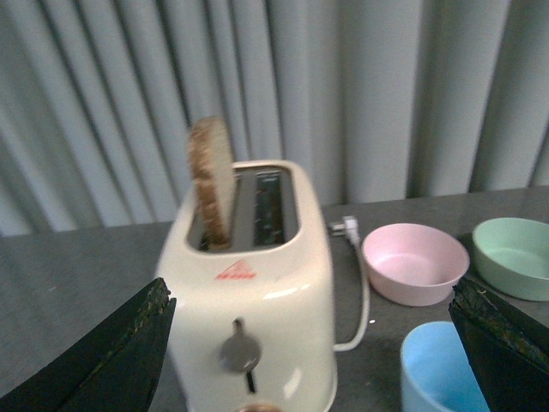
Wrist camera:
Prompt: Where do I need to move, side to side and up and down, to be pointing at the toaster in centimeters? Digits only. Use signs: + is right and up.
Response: -2.2, -9.6

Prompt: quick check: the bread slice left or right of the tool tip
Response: left

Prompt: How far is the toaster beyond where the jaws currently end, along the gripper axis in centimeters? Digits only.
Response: 5.4

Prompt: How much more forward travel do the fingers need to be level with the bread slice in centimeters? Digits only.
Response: 17.2

